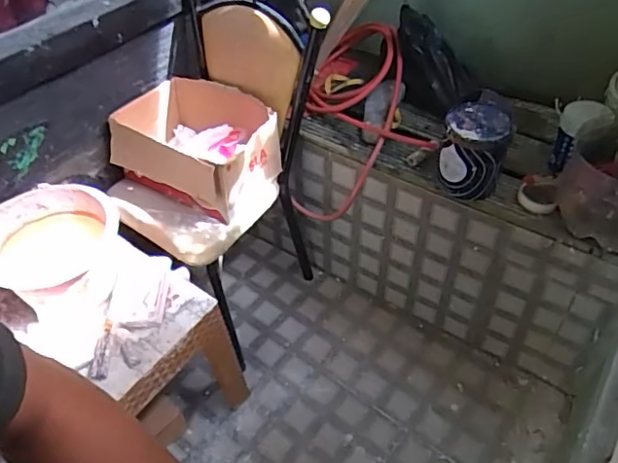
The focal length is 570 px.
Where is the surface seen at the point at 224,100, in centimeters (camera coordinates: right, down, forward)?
(-21.2, -32.7, 141.3)

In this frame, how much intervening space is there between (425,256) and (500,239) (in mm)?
243

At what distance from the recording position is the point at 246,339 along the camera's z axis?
1695 mm

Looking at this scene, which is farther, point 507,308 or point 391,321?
point 391,321

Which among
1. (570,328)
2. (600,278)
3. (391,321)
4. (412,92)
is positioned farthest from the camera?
(391,321)

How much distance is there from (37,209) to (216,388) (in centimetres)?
68.9

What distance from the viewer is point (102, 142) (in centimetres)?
138.3

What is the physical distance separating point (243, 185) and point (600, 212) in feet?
2.513

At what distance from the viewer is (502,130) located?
120.8 cm

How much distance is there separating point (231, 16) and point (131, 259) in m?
0.612

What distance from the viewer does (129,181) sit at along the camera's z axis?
1420 millimetres

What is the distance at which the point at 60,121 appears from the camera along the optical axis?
4.171ft

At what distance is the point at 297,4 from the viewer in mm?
1187

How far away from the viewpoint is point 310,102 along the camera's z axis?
1593mm

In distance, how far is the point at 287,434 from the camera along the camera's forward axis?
1492 millimetres

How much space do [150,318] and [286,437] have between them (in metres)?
0.524

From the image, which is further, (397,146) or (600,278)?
(397,146)

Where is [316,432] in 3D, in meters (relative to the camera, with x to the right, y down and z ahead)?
(0.021, 0.532, 1.497)

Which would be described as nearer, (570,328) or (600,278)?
(600,278)

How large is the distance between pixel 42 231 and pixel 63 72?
13.73 inches

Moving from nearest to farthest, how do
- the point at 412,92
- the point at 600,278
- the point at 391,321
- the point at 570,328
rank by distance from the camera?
the point at 600,278
the point at 570,328
the point at 412,92
the point at 391,321

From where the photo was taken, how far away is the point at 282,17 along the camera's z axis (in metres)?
1.237

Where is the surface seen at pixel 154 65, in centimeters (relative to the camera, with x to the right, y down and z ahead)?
(-38.1, -40.9, 139.1)
